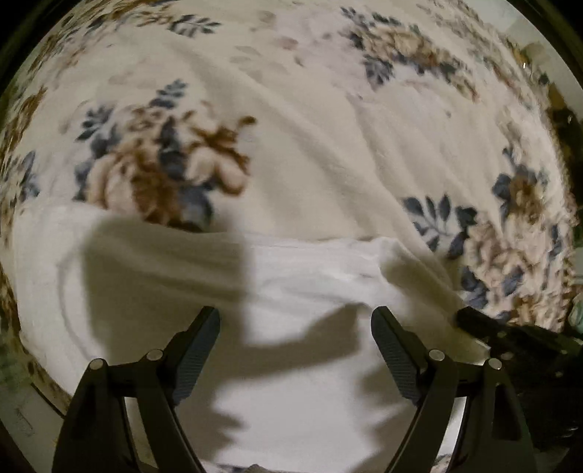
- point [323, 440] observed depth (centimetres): 13.2
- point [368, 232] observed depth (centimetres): 14.3
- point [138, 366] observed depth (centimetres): 5.9
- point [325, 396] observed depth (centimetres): 13.5
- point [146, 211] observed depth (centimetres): 13.0
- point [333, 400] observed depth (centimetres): 13.5
